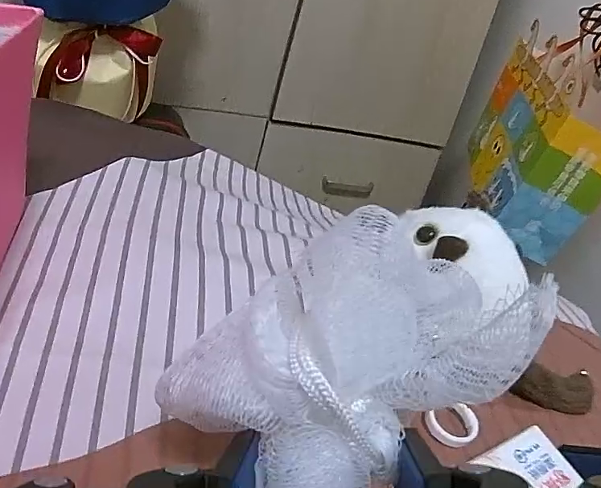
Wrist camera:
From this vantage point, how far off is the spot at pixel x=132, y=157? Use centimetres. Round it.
36
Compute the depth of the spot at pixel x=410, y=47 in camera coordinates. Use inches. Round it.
38
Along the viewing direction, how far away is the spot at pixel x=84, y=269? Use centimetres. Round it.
26
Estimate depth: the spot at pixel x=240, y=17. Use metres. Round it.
0.87
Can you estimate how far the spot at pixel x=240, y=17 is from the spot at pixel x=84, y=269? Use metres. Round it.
0.70
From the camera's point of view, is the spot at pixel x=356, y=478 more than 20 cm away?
No.
